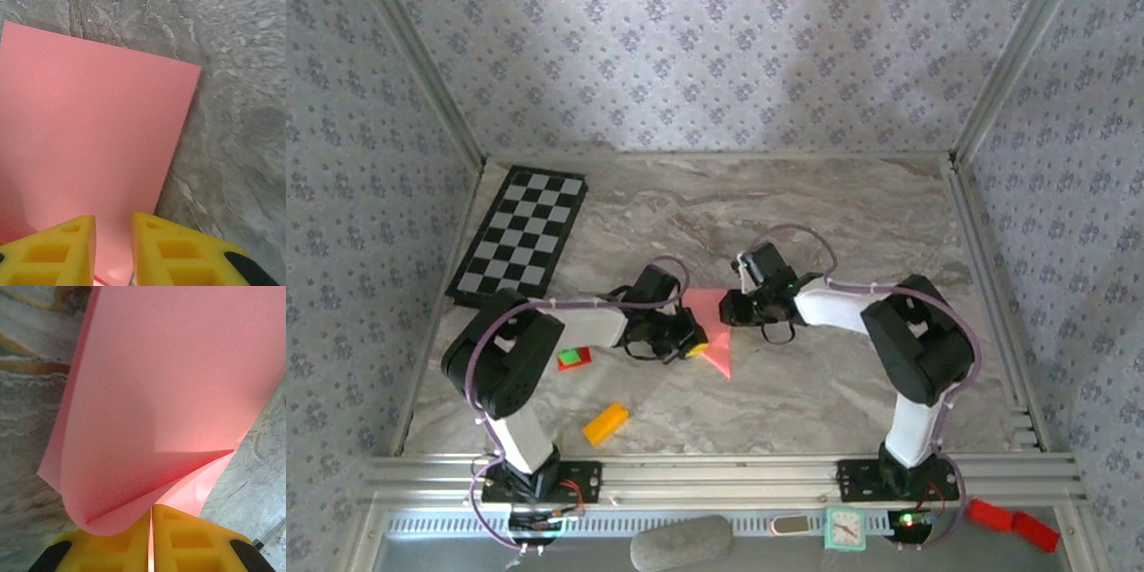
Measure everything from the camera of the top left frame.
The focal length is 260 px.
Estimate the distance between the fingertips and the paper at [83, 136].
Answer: About 4.2 centimetres from the paper at [83, 136].
